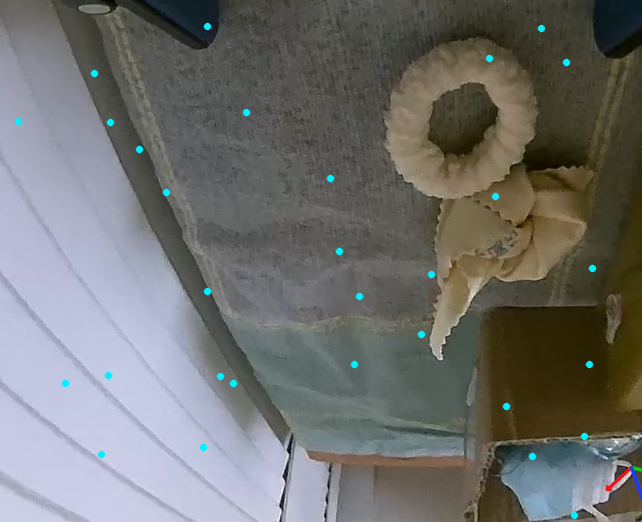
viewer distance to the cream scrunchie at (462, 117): 16.0 cm
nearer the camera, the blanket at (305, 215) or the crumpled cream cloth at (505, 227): The crumpled cream cloth
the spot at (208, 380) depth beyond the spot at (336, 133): 13.6 cm
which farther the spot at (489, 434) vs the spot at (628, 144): The spot at (489, 434)
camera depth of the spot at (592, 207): 18.7 cm
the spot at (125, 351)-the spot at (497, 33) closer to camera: The spot at (497, 33)
